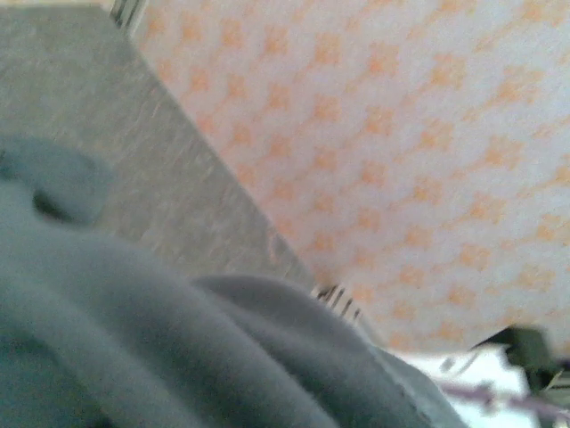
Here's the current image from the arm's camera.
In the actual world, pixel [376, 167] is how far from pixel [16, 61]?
The 3D distance between pixel [376, 167] and pixel [16, 61] comes to 588 mm.
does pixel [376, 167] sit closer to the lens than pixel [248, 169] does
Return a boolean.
true
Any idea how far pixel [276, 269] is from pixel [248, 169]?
Going straight from pixel [276, 269] to pixel [248, 169] covers 225 mm.
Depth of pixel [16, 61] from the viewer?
Pixel [16, 61] sits 519 mm from the camera.
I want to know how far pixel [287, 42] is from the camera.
Pixel [287, 42] lies at roughly 586 mm from the camera.
